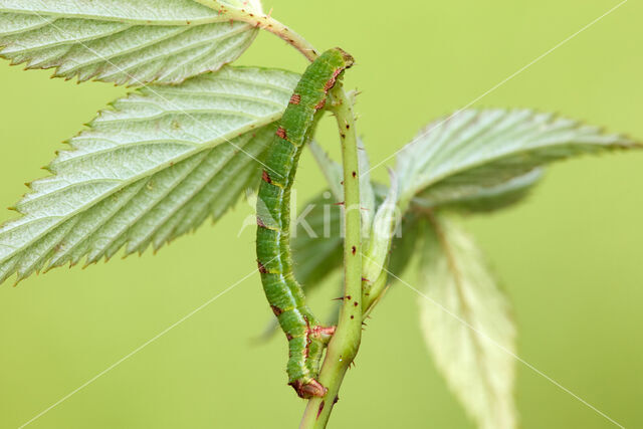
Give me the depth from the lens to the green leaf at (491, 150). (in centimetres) approx. 7.4 centimetres
